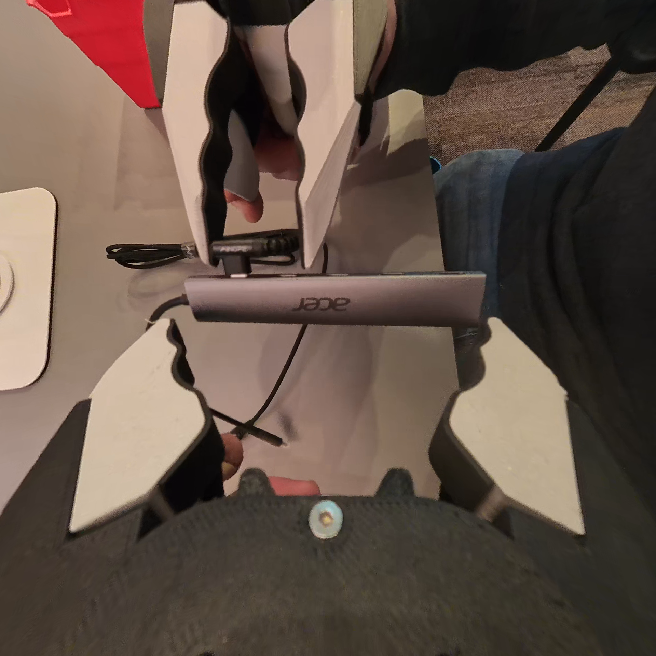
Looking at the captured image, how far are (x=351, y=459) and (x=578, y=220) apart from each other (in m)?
0.274

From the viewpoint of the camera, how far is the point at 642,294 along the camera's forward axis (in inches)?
6.93

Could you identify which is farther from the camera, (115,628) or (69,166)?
(69,166)

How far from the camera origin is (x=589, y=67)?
101.5 cm

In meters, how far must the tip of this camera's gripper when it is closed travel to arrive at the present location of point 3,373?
0.369

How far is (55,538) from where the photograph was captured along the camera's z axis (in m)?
0.050

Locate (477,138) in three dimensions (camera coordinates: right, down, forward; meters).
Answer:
(0.554, -0.702, 1.018)

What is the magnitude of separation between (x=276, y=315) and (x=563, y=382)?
0.243m

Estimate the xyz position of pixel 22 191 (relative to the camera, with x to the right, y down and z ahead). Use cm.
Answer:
(-35.3, -15.8, 31.8)

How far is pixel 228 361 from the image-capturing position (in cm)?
26.6

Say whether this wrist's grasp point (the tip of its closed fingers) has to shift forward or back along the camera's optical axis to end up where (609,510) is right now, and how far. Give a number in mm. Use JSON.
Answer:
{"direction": "back", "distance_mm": 89}

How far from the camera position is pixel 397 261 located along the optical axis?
10.34 inches

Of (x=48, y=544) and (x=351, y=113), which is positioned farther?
(x=351, y=113)

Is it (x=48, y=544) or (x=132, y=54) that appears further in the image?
(x=132, y=54)

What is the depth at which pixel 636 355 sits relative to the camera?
18.3 cm

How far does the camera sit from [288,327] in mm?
264

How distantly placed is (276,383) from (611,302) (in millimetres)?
261

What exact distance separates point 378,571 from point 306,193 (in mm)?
108

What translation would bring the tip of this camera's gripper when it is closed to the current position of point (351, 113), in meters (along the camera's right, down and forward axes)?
(0.008, -0.070, -0.039)

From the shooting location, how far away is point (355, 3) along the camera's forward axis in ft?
0.338

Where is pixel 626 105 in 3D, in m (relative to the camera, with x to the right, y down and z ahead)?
(1.067, -0.797, 0.984)

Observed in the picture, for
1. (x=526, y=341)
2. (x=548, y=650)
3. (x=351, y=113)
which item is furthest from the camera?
(x=526, y=341)

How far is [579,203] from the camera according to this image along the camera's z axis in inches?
9.11

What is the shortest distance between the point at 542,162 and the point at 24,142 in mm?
598

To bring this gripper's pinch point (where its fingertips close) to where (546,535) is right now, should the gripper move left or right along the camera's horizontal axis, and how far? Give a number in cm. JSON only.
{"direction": "right", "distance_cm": 4.0}

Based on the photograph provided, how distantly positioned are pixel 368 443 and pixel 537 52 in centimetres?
34.1

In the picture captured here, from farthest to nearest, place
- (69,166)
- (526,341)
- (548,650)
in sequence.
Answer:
1. (69,166)
2. (526,341)
3. (548,650)
